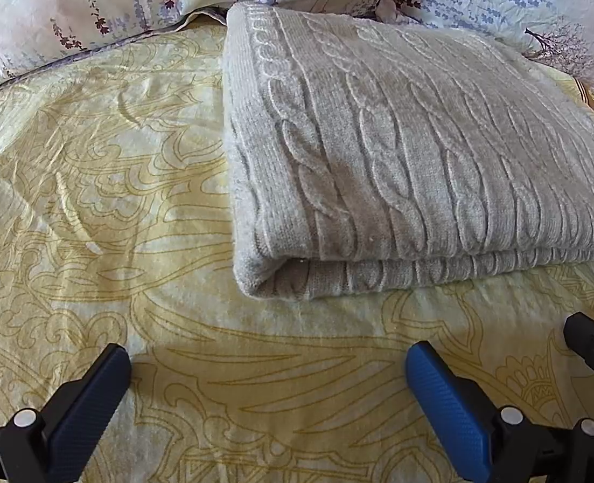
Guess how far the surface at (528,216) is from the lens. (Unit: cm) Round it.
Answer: 11
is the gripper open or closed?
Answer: it's open
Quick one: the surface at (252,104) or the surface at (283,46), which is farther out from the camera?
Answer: surface at (283,46)
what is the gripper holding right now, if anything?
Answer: the gripper isn't holding anything.
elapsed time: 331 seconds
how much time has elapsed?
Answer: 331 seconds have elapsed.
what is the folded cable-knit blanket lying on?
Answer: a yellow patterned bedspread
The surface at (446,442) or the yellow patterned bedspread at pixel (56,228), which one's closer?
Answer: surface at (446,442)
